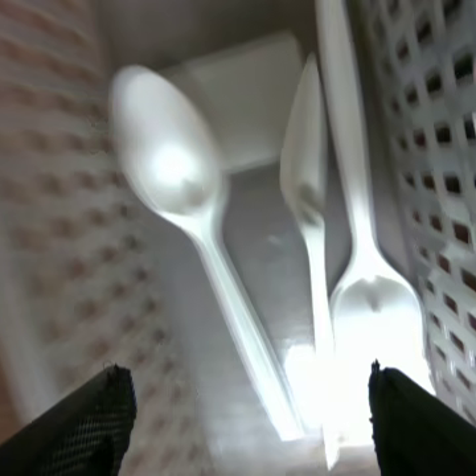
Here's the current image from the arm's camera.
Sighting down the gripper, is the white handle at pixel (253, 345) within 3.5cm of that line? Return a boolean. false
